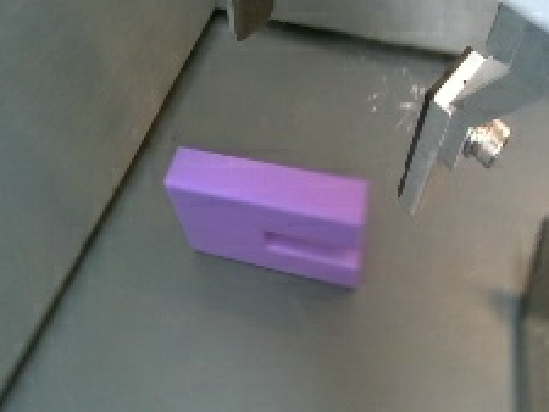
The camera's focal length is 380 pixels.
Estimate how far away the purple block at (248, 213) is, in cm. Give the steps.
Physical span ≈ 9.9 cm
Edges: (172, 200), (362, 234)
Apparent span = √((362 − 172)² + (234 − 200)²) = 193 px
Depth = focal length × physical span / apparent span = 380 × 9.9 / 193 = 19.5 cm
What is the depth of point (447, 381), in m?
0.191
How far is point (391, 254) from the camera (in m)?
0.226
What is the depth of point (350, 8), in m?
0.308
